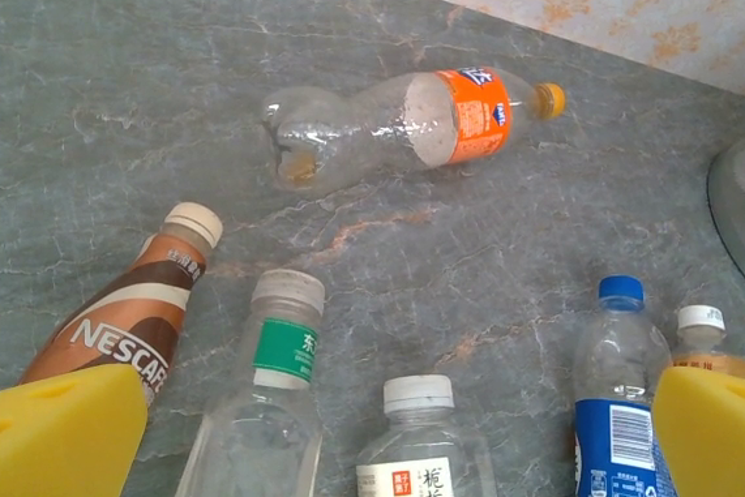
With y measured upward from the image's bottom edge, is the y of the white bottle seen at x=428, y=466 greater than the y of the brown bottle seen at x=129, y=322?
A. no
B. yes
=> A. no
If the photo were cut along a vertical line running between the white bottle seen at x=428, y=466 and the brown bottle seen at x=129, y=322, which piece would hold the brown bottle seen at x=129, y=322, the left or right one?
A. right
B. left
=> B. left
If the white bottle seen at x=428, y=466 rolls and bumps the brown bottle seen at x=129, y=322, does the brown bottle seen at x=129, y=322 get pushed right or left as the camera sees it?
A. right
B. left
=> B. left
